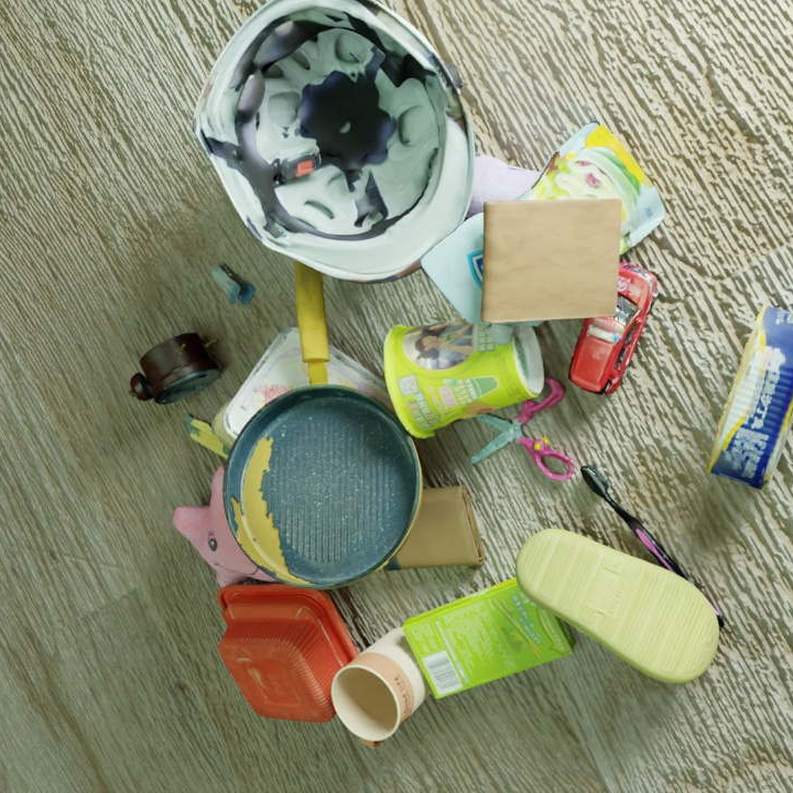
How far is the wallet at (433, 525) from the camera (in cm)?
105.1
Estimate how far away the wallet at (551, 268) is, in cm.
83.5
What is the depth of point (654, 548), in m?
0.922
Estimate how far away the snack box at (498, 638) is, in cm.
102.5
